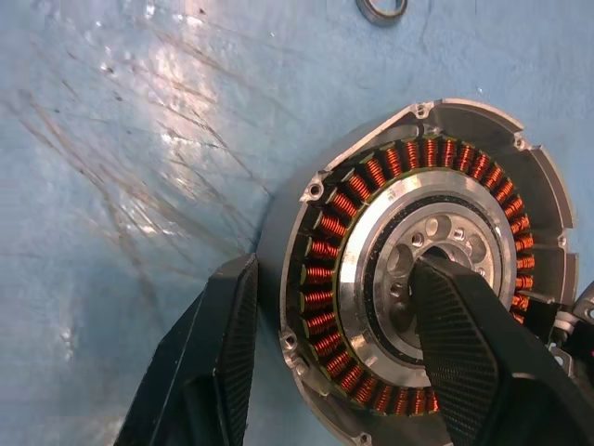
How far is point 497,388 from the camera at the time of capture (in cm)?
6.0

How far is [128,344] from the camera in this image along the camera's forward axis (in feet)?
0.328

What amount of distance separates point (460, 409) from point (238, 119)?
0.313ft

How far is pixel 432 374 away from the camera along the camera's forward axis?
0.088 metres

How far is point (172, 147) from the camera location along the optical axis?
10.6 centimetres

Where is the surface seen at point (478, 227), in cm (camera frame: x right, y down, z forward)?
(5.5, 0.1, 10.8)

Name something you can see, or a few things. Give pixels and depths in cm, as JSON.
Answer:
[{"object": "motor housing", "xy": [483, 115], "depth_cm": 10.8}]

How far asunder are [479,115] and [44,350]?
0.136 meters

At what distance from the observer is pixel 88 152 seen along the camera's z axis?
0.097 meters

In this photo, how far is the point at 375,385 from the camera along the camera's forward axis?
4.02 inches

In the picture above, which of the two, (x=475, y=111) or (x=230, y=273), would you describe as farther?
(x=475, y=111)

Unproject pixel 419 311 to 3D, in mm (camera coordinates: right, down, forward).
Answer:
(34, 23, 96)

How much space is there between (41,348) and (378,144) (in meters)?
0.103

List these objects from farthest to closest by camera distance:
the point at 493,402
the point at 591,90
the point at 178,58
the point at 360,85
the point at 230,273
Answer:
1. the point at 591,90
2. the point at 360,85
3. the point at 178,58
4. the point at 230,273
5. the point at 493,402

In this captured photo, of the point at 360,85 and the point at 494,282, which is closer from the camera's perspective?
the point at 494,282

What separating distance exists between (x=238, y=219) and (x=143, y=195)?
2.8cm

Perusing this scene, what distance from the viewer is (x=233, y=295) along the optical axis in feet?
0.250

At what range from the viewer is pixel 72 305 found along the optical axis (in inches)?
3.74
